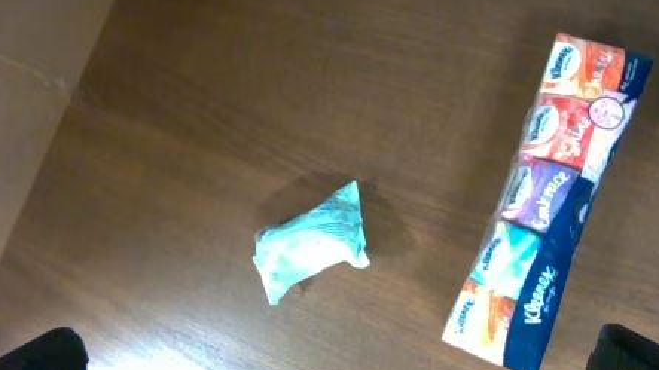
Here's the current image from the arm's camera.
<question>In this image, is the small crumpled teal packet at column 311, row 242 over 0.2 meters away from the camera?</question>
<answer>yes</answer>
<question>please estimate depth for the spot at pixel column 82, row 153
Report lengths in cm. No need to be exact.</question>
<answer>Roughly 60 centimeters from the viewpoint.</answer>
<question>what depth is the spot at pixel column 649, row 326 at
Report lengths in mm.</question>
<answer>Around 370 millimeters.</answer>
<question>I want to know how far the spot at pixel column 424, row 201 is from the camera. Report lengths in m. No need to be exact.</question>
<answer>That's 0.45 meters.</answer>
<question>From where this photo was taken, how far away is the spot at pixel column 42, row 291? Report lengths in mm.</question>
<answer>Looks like 583 millimeters.</answer>
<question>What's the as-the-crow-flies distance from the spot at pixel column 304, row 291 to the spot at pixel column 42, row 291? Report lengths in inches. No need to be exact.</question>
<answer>~13 inches</answer>
